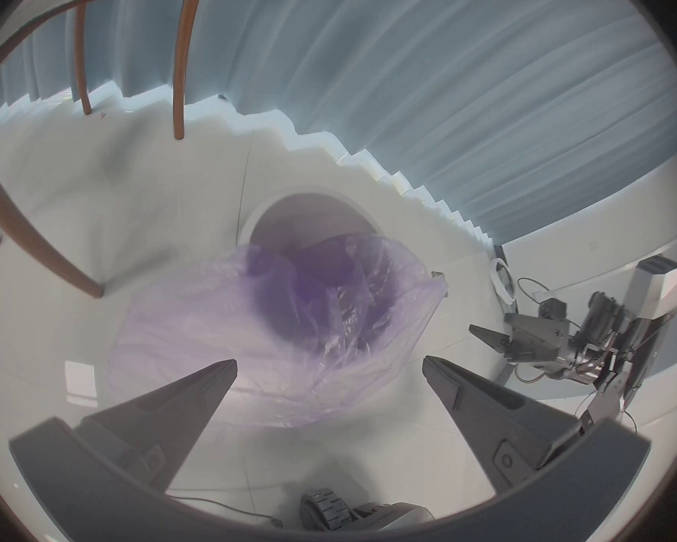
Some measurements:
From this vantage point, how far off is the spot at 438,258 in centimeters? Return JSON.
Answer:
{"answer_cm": 90.9}
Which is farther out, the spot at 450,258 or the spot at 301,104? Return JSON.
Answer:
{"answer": "spot at 450,258"}
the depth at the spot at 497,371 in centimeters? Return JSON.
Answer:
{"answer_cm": 106.8}
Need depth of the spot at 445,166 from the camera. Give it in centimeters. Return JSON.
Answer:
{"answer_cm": 75.9}
